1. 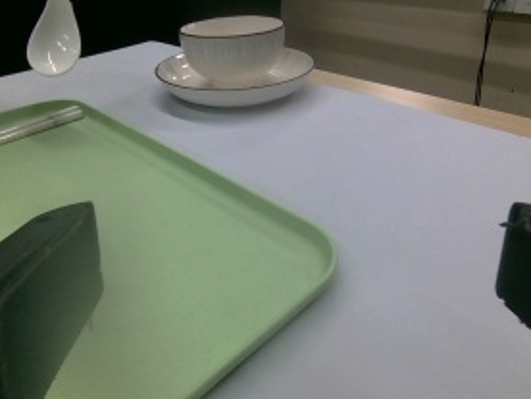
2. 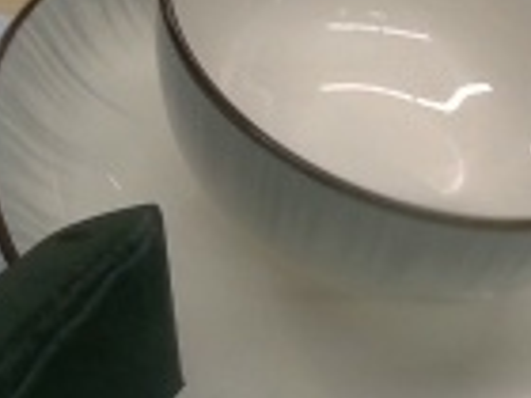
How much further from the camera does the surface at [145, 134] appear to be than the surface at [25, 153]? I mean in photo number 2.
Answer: about 1.2 inches
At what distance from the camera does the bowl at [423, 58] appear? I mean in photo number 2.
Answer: about 8.6 inches
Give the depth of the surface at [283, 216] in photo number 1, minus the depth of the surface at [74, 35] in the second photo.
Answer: 1.7 inches
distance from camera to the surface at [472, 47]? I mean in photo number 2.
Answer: about 8.3 inches
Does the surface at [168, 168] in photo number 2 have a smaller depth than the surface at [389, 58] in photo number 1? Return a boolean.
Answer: true
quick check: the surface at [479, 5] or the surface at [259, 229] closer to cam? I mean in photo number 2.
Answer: the surface at [259, 229]
